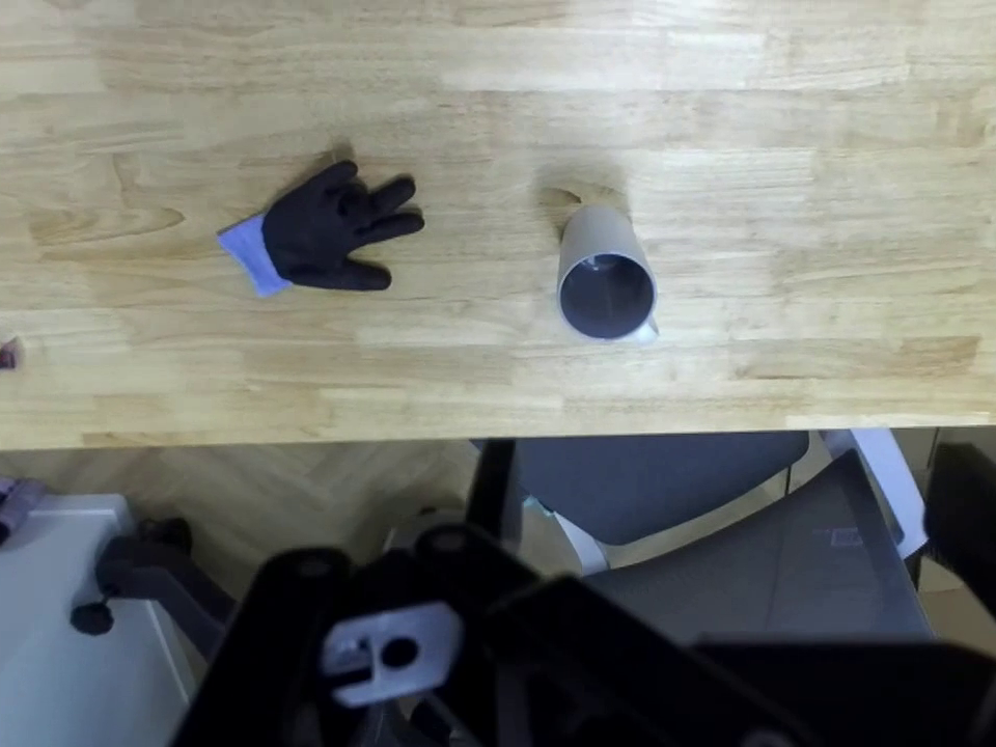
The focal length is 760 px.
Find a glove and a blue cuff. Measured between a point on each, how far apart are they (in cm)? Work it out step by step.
Glove: pixel (330, 216), depth ≈ 70.0 cm
Blue cuff: pixel (243, 237), depth ≈ 71.9 cm
Offset across the image ≈ 9.0 cm
Depth offset = 71.9 - 70.0 = 1.9 cm
Straight-line distance = √(offset across the image² + depth offset²) = √(9.0² + 1.9²) = 9.2 cm
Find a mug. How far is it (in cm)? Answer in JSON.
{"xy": [607, 281], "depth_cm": 73.5}
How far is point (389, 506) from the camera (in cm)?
184.7
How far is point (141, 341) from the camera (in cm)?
78.1
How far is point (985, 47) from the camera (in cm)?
66.3
